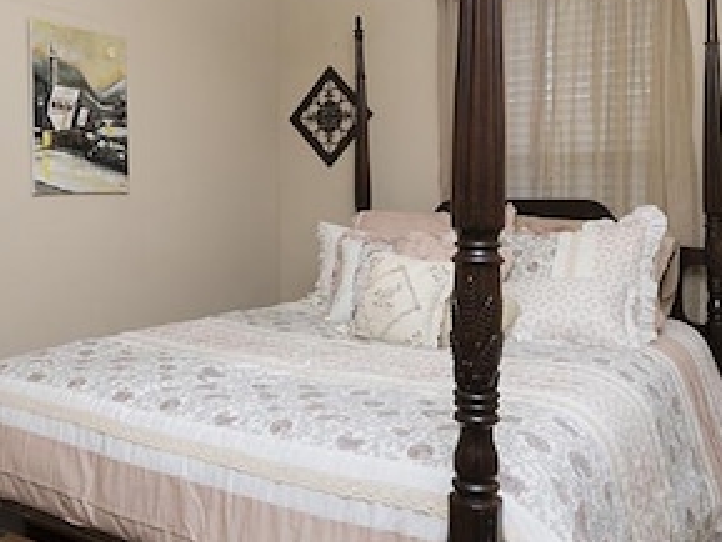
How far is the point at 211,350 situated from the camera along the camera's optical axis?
2.35 m

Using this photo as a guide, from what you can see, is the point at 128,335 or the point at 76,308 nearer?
the point at 128,335

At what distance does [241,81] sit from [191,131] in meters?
0.45

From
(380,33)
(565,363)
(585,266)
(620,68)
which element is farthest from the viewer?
(380,33)

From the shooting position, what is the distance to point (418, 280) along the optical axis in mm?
2608

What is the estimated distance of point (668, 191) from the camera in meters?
3.14

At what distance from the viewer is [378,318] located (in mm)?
2599

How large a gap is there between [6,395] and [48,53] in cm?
153

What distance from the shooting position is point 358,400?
183cm

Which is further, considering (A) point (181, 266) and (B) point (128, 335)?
(A) point (181, 266)

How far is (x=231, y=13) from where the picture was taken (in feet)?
12.8

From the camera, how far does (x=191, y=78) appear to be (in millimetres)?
3689

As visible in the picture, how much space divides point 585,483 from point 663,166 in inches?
73.7

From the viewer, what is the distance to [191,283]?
148 inches

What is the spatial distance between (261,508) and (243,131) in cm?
270

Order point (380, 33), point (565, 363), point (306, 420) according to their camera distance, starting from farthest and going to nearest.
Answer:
point (380, 33) > point (565, 363) > point (306, 420)

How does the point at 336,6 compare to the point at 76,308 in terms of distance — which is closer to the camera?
the point at 76,308

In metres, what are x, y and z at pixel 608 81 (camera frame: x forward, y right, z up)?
(3.24, 0.99, 0.77)

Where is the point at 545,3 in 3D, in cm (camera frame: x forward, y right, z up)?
(336, 77, 112)

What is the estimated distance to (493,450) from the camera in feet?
4.45

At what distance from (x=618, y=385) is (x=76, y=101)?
227 cm

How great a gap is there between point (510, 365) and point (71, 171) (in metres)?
1.92

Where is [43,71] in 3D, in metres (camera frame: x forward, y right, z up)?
(3.05, -1.19, 0.75)
